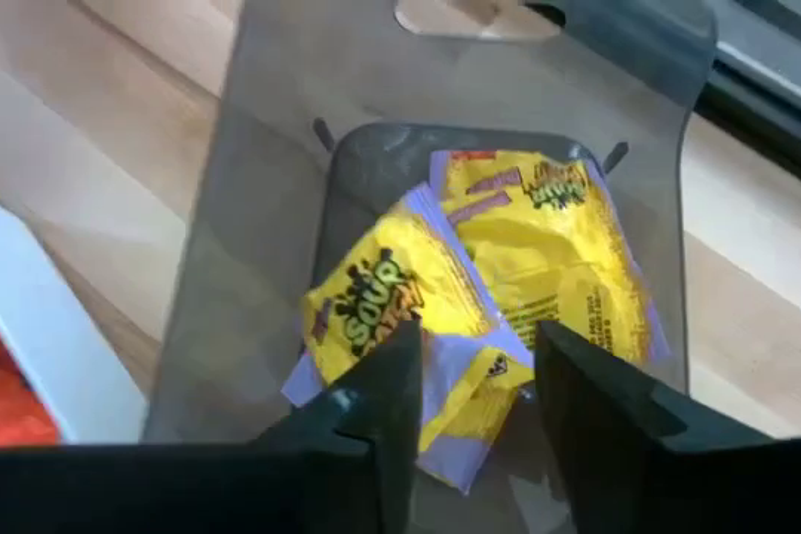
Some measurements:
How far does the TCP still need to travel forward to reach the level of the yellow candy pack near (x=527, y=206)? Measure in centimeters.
About 6.4 cm
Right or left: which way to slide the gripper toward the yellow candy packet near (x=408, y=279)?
Left
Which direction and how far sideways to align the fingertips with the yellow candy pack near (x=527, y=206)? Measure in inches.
Right by 0.7 in
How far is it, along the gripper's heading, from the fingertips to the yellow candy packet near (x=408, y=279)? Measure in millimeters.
About 45 mm
